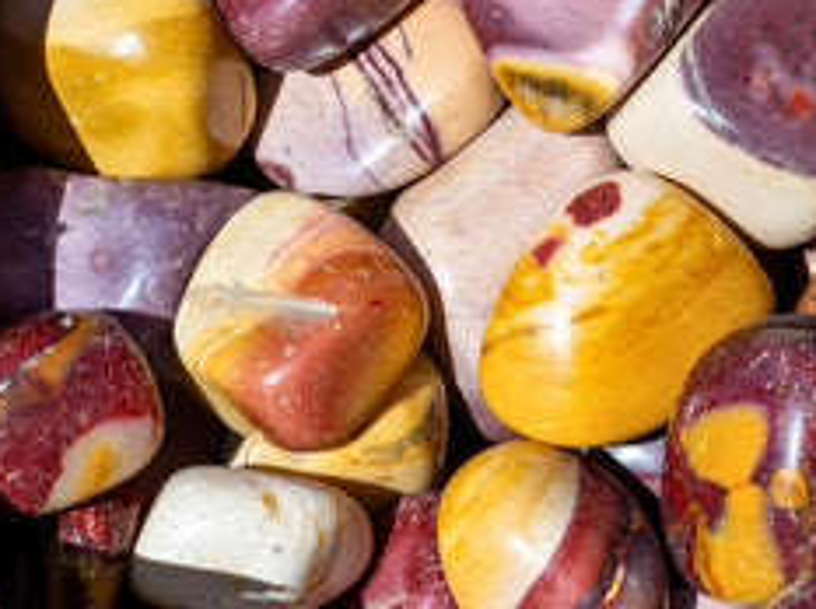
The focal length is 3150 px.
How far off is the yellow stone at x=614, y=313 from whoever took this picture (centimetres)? 27.3 cm
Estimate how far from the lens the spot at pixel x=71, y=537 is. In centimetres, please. 27.2 cm
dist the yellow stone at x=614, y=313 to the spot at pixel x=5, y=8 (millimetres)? 61 mm
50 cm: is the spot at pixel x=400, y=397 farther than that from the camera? nope
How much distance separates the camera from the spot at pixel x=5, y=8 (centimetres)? 28.0 cm
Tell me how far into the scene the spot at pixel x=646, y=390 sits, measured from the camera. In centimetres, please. 27.8 cm
